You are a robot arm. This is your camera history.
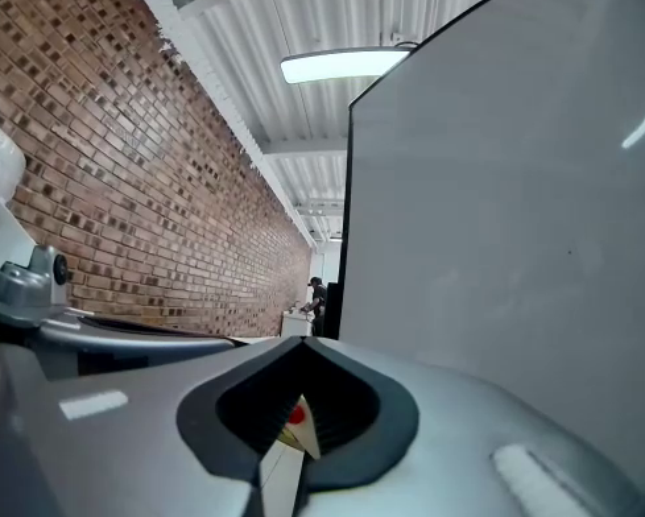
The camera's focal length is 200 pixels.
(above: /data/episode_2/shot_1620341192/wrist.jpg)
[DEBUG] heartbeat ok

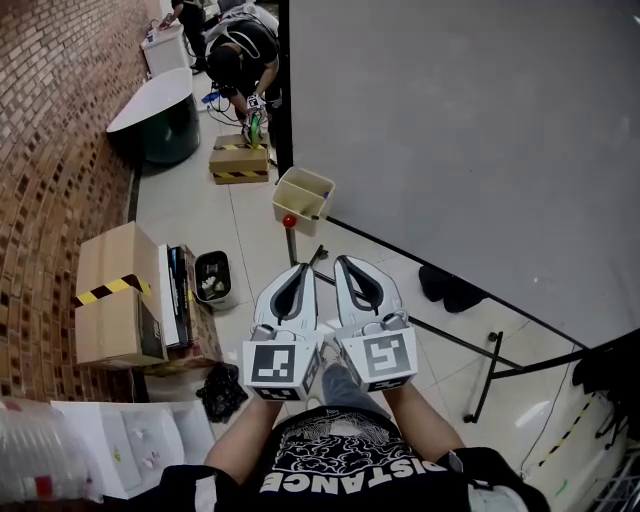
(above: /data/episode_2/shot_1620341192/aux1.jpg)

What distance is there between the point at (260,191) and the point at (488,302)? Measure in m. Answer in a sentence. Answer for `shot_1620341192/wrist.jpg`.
In the real scene, the point at (260,191) and the point at (488,302) are separated by 2.38 m, point to point.
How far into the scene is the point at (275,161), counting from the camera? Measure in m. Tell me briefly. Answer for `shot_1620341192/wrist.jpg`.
The scene depth at the point at (275,161) is 2.62 m.
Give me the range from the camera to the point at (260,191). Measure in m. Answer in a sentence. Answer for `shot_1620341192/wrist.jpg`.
The point at (260,191) has a depth from the camera of 2.22 m.
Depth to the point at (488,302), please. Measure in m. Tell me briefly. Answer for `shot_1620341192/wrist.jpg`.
The point at (488,302) is at a depth of 0.20 m.
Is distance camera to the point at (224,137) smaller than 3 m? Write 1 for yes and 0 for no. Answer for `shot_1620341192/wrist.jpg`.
1
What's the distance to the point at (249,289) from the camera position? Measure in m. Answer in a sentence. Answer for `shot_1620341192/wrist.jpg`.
Along the camera's viewing axis, the point at (249,289) is 2.19 m out.
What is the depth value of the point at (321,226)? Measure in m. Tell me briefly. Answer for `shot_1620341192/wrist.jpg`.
The depth of the point at (321,226) is 3.94 m.
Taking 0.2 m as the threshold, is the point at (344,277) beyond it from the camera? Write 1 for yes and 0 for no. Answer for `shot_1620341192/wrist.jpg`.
1
